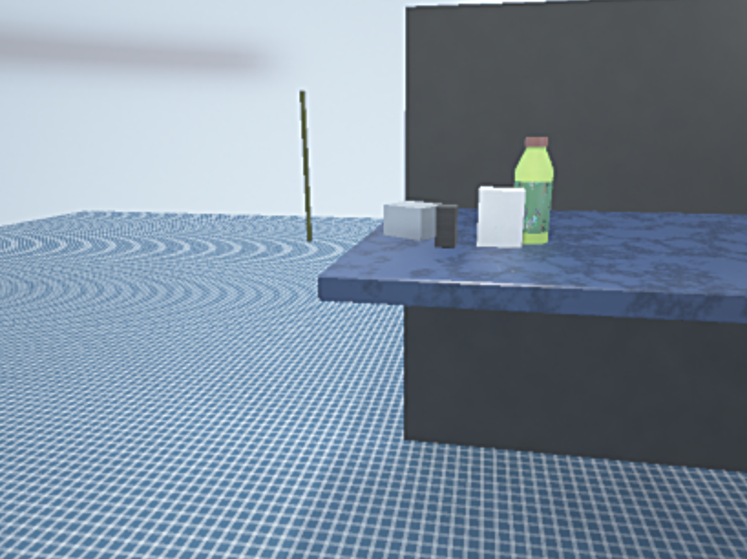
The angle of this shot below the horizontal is 15 deg.
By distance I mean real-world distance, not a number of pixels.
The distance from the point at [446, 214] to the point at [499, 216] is 72 mm.
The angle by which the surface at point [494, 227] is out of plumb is 0 deg.
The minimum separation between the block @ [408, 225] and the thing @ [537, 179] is 101 mm.
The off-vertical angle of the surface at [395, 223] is 0 deg.
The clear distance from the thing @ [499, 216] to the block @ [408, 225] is 71 mm.
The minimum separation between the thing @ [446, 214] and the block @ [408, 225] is 36 mm.
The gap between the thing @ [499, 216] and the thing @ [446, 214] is 28 mm.
